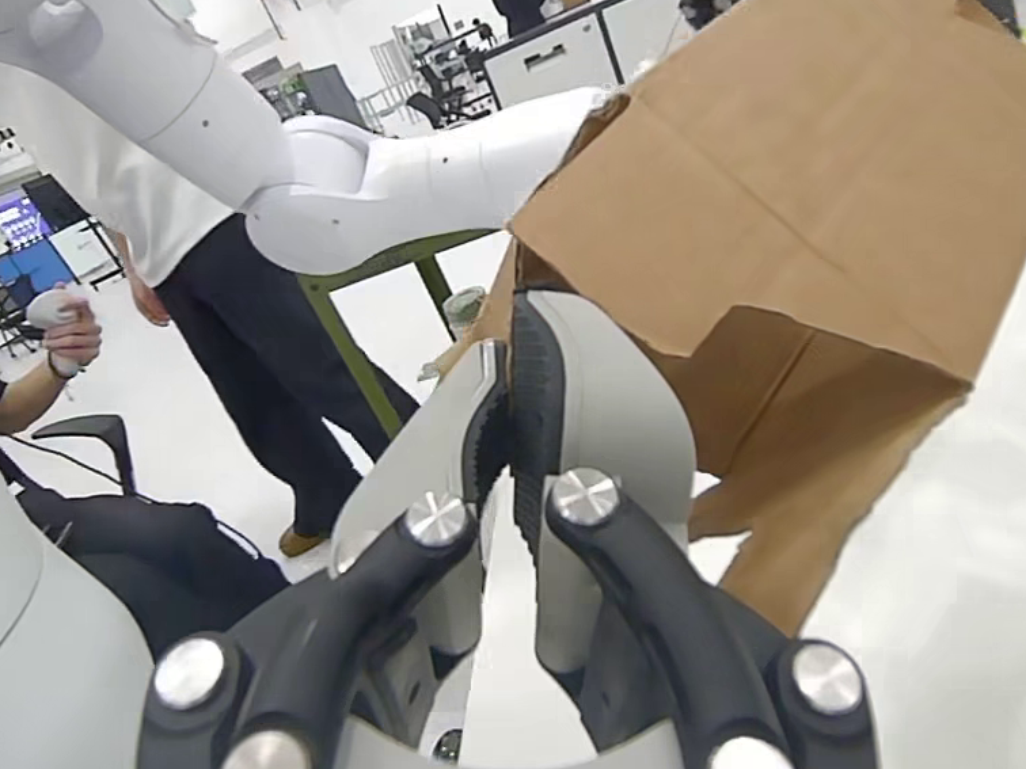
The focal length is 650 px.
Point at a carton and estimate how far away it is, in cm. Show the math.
Location: (808, 213)
Edge pixels: (618, 96), (982, 361)
Size in the image = √((982 − 618)² + (361 − 96)²) = 450 px
Actual size ≈ 9.0 cm
Distance from the camera = focal length × actual size ÷ size in the image = 650 × 9.0 ÷ 450 = 13.0 cm
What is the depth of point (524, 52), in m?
1.729
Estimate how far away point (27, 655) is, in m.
0.296
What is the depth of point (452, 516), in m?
0.084
